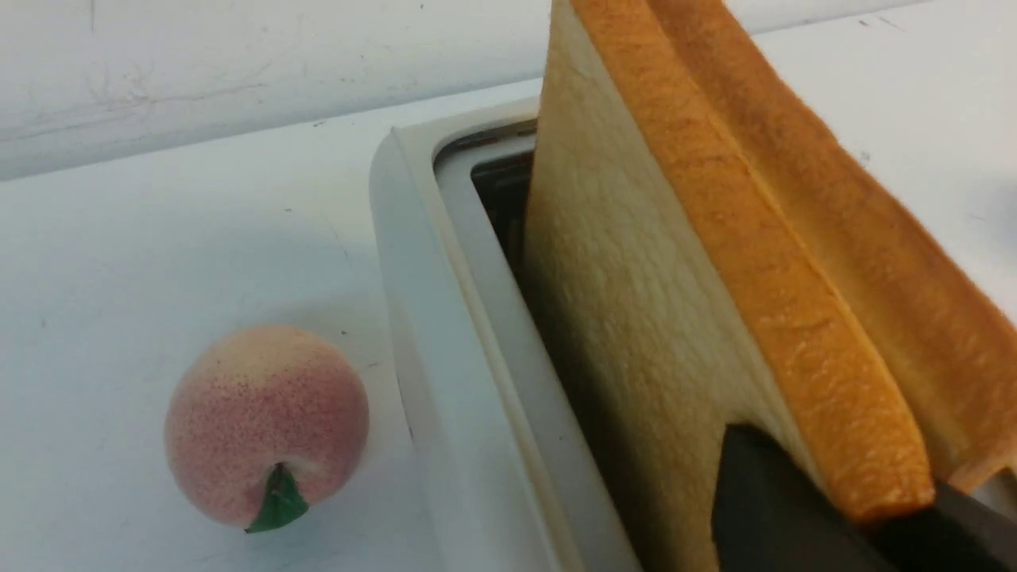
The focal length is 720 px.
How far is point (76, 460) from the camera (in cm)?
32.6
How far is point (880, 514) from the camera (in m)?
0.09
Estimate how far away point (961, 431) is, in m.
0.10
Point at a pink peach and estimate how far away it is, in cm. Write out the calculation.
Location: (267, 426)
Edge pixels: (213, 345), (315, 503)
Apparent size = √((315 - 213)² + (503 - 345)²) = 188 px
Real size ≈ 7.5 cm
Depth = focal length × real size / apparent size = 720 × 7.5 / 188 = 28.7 cm
